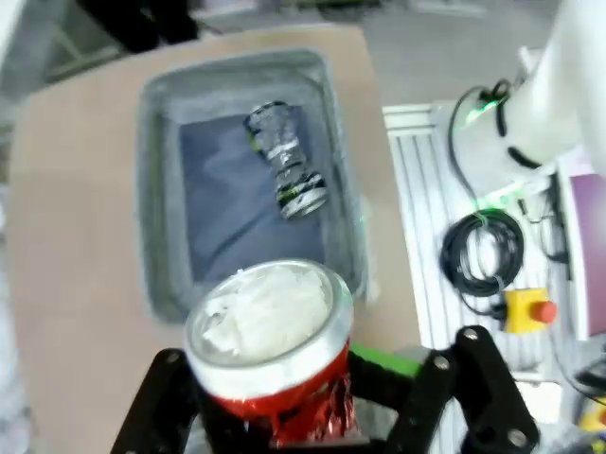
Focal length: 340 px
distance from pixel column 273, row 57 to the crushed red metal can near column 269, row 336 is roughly 36 cm
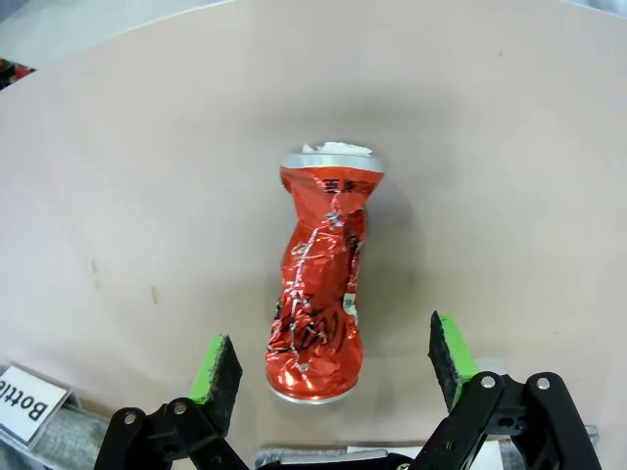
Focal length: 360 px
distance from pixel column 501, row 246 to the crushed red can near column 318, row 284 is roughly 11 cm
